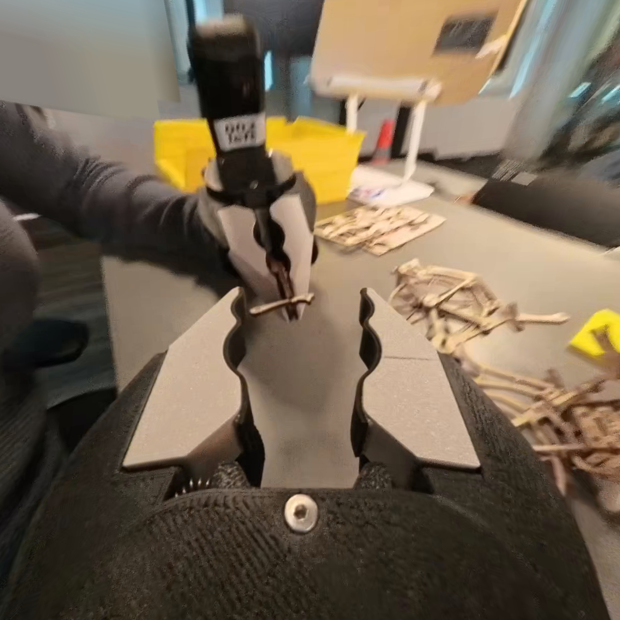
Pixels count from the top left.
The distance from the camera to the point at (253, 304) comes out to 0.276 m.
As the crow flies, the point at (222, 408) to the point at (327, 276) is 0.258 m.
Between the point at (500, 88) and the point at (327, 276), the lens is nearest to the point at (327, 276).
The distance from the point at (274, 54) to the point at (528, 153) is 4.649 m.
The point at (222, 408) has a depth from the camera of 0.073 m.
